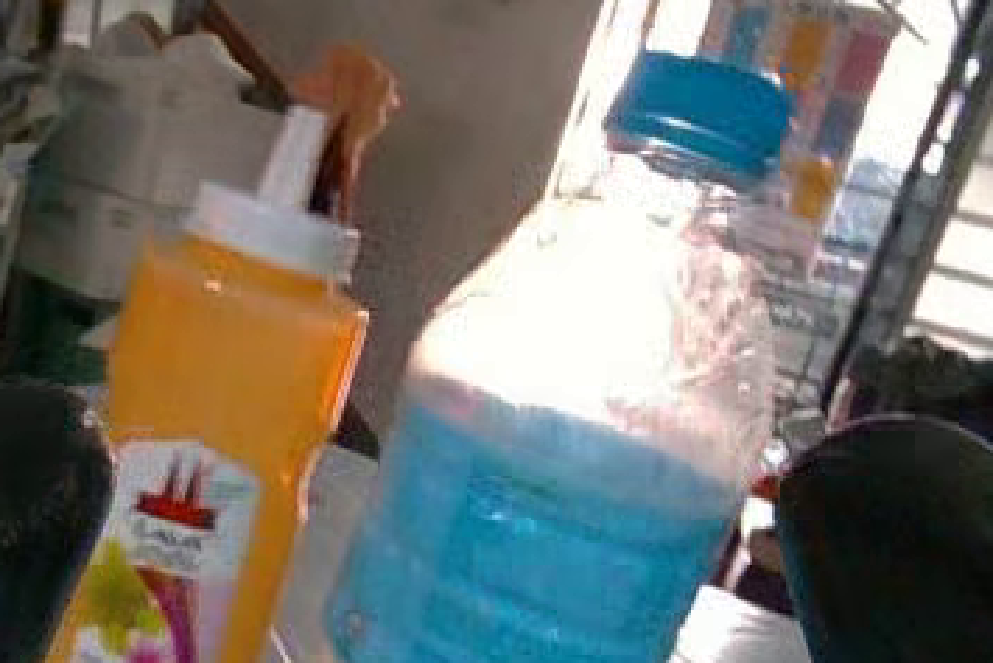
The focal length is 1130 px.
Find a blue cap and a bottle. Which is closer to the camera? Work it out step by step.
Blue cap: pixel (703, 107), depth ≈ 17.9 cm
Bottle: pixel (236, 331), depth ≈ 22.5 cm
Depths: 17.9 < 22.5
Closer to the camera: blue cap
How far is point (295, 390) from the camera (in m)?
0.228
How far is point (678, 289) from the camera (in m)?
0.183
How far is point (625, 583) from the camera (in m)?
0.182
